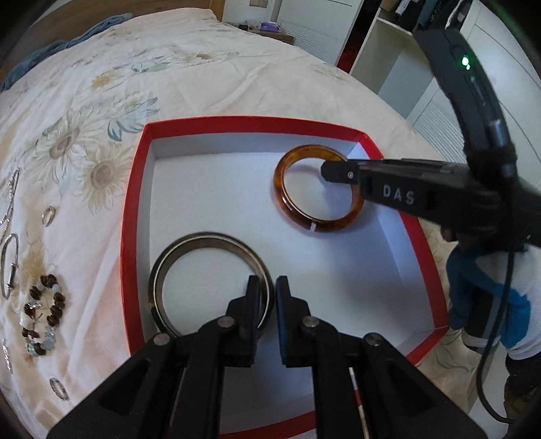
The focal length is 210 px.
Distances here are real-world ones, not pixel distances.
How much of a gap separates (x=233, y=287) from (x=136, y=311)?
6.0 centimetres

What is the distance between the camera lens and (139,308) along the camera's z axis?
0.281ft

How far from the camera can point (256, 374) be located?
101 mm

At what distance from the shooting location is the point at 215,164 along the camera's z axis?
162 millimetres

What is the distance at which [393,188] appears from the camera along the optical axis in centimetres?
8.2

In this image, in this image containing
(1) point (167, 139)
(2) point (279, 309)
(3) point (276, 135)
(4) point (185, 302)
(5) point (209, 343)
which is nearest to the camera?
(5) point (209, 343)

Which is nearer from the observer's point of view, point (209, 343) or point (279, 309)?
point (209, 343)

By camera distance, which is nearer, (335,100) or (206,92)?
(206,92)

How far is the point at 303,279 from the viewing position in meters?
0.136

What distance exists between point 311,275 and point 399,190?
0.271 ft

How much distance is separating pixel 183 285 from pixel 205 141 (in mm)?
112

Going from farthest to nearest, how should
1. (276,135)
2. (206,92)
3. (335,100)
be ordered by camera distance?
(335,100) > (206,92) > (276,135)

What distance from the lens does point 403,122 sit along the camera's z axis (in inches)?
10.82

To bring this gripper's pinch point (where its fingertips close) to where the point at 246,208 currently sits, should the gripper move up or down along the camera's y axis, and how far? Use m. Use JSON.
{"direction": "up", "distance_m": 0.049}

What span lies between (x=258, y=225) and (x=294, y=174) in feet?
0.199

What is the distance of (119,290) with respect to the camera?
0.104 metres

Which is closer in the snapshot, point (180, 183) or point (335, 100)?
point (180, 183)

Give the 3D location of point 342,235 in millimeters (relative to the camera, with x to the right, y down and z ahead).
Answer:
(60, 6, 160)

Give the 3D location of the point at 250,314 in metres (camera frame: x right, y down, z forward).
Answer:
(-0.007, 0.038, 0.085)

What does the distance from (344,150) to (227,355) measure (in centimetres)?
20.9

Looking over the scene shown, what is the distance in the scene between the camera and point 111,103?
177 millimetres

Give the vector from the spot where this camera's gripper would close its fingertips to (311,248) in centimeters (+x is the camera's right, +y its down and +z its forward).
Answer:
(3.2, -2.0, 1.8)

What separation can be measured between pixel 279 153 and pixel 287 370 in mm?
175

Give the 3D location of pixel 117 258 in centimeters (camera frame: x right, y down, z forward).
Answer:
(-10.1, 2.1, 11.2)

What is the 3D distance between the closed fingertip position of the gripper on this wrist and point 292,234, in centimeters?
4.0

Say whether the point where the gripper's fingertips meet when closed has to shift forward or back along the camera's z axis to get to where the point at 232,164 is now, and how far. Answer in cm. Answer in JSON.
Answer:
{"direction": "forward", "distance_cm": 3.5}

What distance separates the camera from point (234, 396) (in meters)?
0.092
